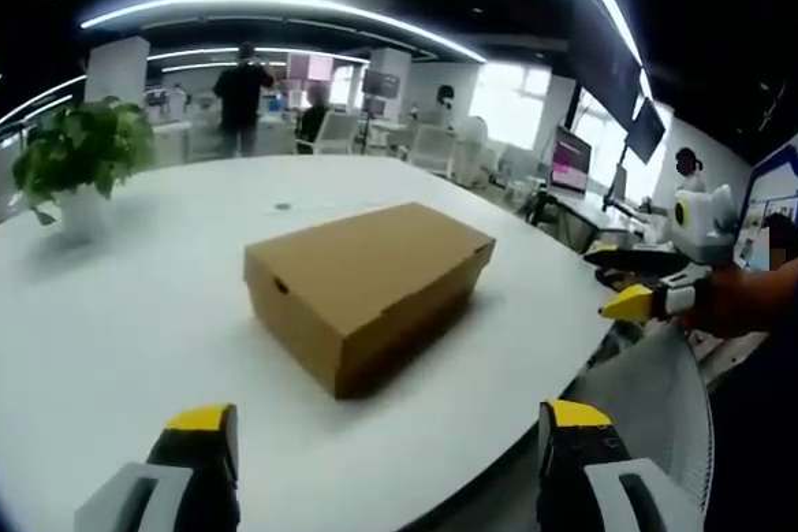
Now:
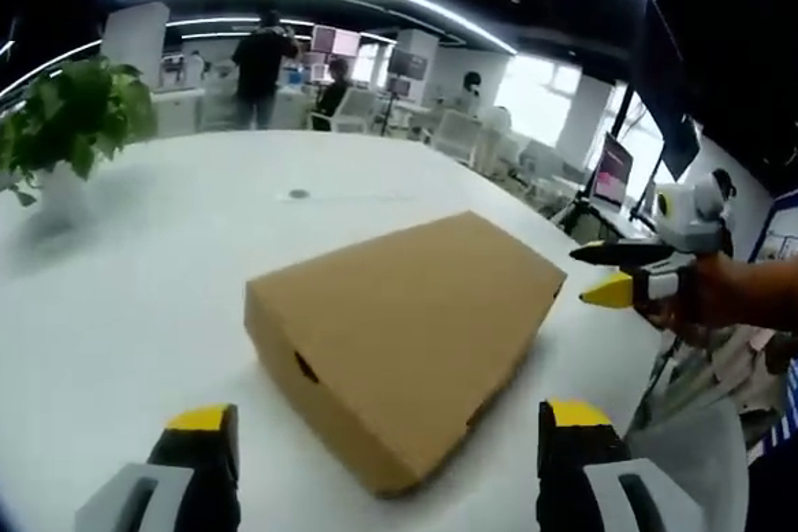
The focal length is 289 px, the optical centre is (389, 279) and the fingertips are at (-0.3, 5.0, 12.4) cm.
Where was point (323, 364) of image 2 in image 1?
[299, 285]
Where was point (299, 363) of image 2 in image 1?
[278, 287]
